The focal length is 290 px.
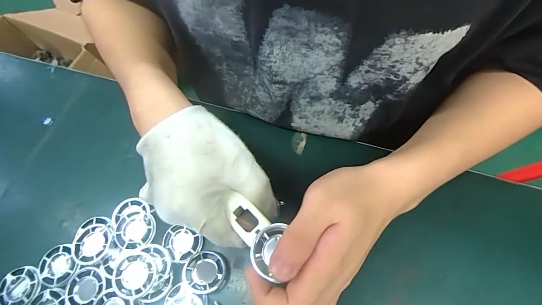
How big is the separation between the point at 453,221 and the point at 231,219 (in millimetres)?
217

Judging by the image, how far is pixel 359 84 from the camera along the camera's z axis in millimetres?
273

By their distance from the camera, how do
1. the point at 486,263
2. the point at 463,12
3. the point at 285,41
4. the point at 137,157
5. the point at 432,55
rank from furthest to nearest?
1. the point at 137,157
2. the point at 486,263
3. the point at 285,41
4. the point at 432,55
5. the point at 463,12

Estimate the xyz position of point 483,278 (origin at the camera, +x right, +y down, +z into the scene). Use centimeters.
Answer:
(19.4, 11.5, 26.1)

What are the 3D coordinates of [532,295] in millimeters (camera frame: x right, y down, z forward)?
(234, 128, 254)

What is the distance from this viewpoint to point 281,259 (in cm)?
18.7

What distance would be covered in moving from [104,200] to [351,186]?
0.900 feet

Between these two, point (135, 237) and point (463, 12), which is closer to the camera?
point (463, 12)

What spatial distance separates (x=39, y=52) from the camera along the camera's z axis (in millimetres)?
835

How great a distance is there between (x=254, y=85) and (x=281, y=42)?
70 millimetres

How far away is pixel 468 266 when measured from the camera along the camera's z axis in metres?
0.266

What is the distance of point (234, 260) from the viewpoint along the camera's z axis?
287 millimetres

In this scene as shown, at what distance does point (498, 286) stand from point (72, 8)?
124.2cm

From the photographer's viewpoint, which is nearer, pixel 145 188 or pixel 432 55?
pixel 432 55

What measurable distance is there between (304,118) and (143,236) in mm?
200

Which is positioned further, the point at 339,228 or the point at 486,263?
the point at 486,263

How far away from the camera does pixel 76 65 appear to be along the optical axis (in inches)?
25.64

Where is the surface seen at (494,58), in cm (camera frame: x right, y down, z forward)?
(20.2, -8.4, 25.9)

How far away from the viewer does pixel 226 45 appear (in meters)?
0.268

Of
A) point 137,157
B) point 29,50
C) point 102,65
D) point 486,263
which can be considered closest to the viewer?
point 486,263

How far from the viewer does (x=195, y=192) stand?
0.204 metres

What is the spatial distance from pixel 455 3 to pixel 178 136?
7.99 inches

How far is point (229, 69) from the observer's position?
30.5 cm
